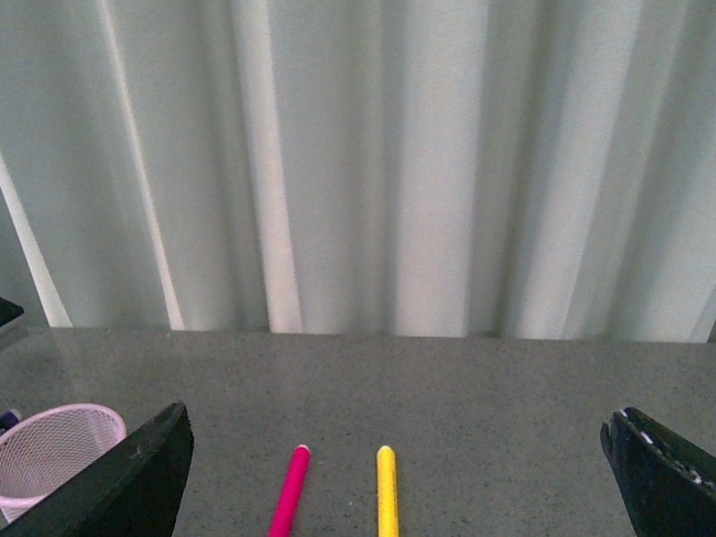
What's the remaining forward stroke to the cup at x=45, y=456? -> 0.171 m.
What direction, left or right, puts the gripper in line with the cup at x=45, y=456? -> Left.
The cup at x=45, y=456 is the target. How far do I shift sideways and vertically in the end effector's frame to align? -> Left 0.217 m / down 0.191 m.
